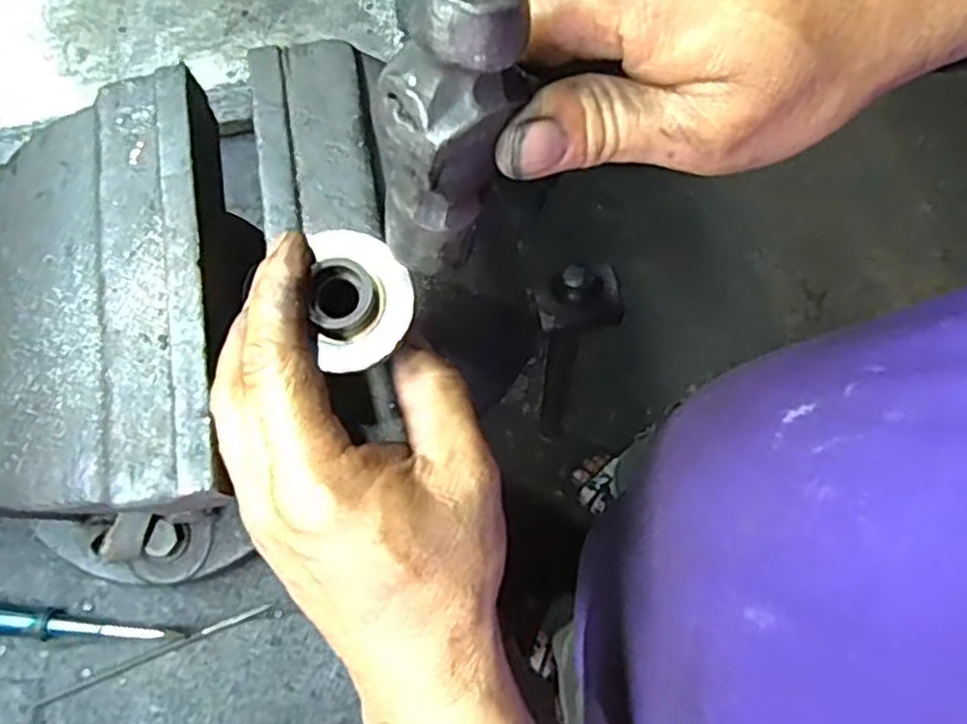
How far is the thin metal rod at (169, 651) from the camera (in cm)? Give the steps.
Opposite edges: (37, 704), (274, 606)
Real size ≈ 17.9 cm
Apparent size = √((274 − 37)² + (704 − 606)²) = 256 px
Focal length ≈ 740 px
Depth = focal length × real size ÷ apparent size = 740 × 17.9 ÷ 256 = 51.7 cm
